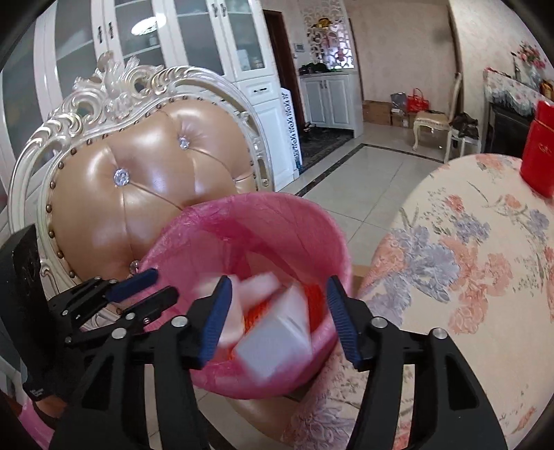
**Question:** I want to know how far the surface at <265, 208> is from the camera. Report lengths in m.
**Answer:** 0.286 m

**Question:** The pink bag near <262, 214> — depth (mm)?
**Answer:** 293 mm

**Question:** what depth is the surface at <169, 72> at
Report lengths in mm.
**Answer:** 296 mm

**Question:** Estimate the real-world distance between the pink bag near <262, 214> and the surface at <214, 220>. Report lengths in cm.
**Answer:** 7.0 cm

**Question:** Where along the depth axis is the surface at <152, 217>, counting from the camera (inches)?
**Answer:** 10.2 in

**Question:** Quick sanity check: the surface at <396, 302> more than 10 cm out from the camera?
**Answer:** yes

